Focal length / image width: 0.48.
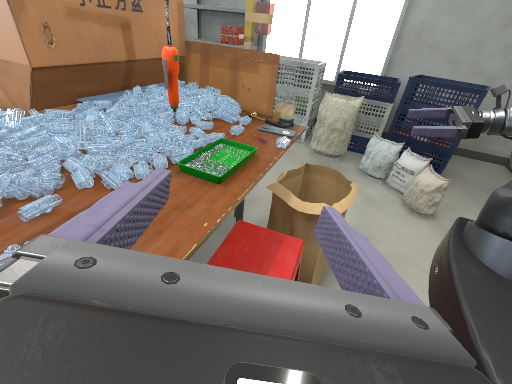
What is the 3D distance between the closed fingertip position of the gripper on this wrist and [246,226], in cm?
86.2

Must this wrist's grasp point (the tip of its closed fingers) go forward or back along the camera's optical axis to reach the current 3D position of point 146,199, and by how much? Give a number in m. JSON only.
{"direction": "back", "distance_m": 0.053}

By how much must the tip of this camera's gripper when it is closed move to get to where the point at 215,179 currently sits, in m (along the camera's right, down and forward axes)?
(-0.110, -0.045, 0.547)

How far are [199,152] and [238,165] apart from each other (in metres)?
0.147

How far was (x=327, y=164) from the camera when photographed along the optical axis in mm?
2648

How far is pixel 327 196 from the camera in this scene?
1.364 metres

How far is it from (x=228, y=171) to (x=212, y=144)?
0.204 metres

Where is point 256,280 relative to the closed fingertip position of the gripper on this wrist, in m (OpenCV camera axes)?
(0.007, 0.017, -0.113)

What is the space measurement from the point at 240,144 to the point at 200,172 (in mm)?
252

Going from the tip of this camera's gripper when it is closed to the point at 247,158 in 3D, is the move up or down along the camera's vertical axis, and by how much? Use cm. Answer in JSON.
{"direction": "up", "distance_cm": 12.3}

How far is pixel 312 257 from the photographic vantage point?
115.0 centimetres

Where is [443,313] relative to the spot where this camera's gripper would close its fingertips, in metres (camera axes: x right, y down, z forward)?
(0.288, 0.174, 0.194)

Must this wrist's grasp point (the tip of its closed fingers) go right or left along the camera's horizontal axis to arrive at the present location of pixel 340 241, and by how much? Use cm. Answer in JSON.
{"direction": "right", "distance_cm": 5.7}

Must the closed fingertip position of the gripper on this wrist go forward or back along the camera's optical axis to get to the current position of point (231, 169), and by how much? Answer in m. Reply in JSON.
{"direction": "forward", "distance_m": 0.590}

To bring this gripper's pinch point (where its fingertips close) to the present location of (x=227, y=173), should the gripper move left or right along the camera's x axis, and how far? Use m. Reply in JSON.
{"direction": "left", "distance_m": 0.079}

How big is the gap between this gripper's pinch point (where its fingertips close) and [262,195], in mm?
1865

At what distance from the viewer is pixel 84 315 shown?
0.049m

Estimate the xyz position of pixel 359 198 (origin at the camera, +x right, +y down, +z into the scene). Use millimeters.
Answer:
(877, 55, 2147)

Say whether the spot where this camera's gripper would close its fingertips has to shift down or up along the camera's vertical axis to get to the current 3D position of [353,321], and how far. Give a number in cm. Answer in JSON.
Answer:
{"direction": "down", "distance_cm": 2.6}

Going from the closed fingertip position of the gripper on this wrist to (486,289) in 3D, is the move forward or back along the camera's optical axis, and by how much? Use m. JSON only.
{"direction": "forward", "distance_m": 0.188}
